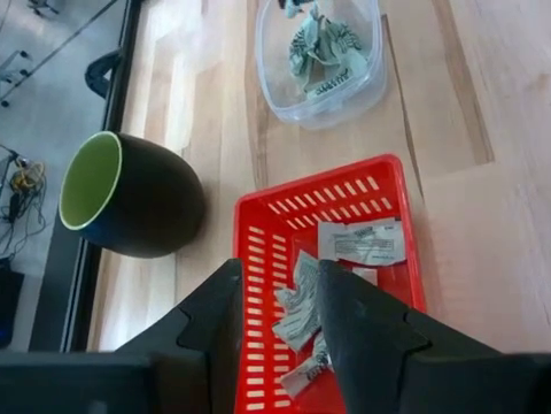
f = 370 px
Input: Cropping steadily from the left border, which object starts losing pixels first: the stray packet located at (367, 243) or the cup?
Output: The cup.
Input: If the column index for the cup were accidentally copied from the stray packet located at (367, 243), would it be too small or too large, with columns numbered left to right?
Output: Too large.
